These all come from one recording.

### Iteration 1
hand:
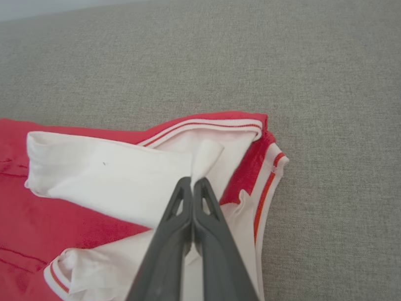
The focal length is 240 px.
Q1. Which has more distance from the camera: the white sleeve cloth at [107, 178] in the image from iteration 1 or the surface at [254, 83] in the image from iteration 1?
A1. It would be the surface at [254, 83] in the image from iteration 1.

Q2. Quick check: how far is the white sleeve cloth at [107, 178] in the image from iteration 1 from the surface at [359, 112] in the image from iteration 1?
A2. Approximately 7.8 inches.


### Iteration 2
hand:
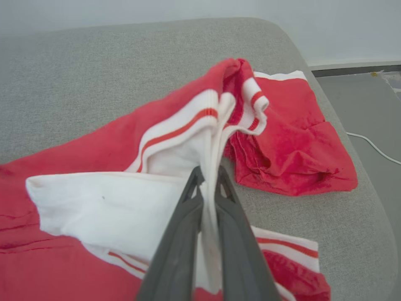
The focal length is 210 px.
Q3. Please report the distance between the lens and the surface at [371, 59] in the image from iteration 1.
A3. It's about 9.0 inches away.


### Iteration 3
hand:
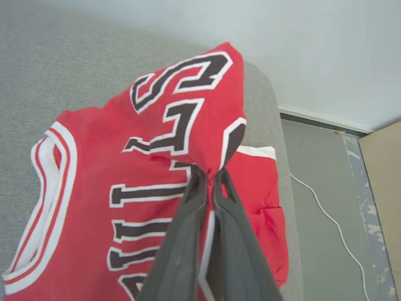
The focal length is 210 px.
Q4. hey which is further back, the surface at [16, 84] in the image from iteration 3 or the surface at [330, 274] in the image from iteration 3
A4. I'd go with the surface at [330, 274] in the image from iteration 3.


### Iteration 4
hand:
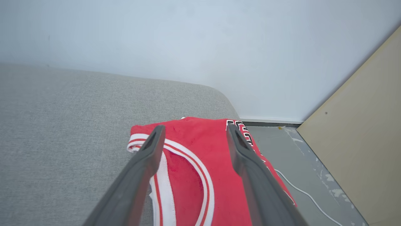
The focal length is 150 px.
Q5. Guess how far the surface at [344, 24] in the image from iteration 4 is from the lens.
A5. Approximately 22.3 inches.

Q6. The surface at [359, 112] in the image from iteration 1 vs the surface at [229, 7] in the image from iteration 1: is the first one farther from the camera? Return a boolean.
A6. false


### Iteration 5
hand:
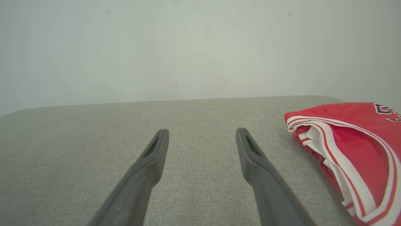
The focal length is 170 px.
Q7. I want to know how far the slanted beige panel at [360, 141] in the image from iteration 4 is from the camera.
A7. It's about 29.5 inches away.

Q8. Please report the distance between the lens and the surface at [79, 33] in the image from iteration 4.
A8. I'd say 16.6 inches.

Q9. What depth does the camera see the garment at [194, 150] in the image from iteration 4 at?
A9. Roughly 8.0 inches from the viewpoint.

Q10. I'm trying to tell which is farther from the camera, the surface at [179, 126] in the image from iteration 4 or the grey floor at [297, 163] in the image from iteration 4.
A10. The grey floor at [297, 163] in the image from iteration 4 is further.

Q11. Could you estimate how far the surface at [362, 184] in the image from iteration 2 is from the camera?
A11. 9.3 inches.

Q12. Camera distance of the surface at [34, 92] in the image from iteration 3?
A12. It's about 9.8 inches away.

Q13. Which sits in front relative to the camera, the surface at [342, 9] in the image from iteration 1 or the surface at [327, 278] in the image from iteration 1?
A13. The surface at [327, 278] in the image from iteration 1 sits closer.

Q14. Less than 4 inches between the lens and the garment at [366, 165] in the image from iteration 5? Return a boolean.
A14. false

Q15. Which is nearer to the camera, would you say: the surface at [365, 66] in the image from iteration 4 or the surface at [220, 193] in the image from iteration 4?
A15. That would be the surface at [220, 193] in the image from iteration 4.

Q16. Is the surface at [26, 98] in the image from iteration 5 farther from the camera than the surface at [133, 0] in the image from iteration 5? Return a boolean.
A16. true

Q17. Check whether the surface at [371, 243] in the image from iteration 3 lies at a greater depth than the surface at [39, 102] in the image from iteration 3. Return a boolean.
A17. true

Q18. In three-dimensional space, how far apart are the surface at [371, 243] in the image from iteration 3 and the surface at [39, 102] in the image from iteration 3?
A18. About 43.6 inches.

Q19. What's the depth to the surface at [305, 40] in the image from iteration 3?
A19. Estimated at 20.3 inches.

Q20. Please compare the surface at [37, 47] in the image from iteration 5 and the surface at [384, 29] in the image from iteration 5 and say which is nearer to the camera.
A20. The nearer one is the surface at [384, 29] in the image from iteration 5.

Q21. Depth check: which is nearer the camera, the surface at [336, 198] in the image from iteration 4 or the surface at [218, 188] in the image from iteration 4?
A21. The nearer one is the surface at [218, 188] in the image from iteration 4.

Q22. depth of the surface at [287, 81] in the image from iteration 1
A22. Close to 8.9 inches.

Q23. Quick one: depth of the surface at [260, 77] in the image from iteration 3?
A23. I'd say 16.7 inches.

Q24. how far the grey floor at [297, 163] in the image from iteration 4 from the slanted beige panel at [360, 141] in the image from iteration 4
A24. Around 12.6 inches.

